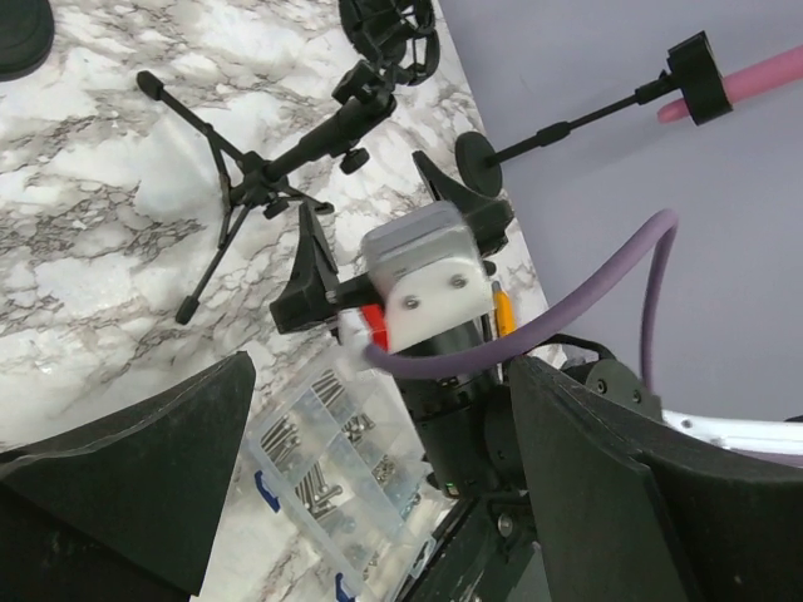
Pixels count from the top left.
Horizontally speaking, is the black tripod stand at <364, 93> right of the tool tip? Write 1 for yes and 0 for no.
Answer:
0
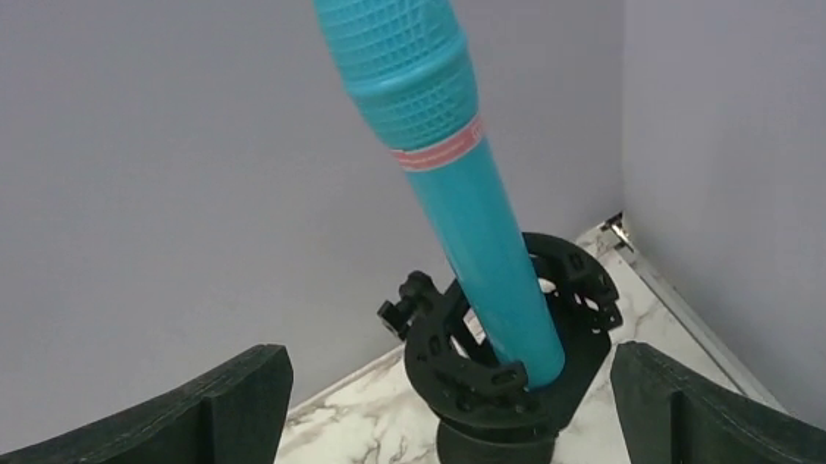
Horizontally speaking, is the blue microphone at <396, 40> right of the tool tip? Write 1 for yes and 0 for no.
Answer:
0
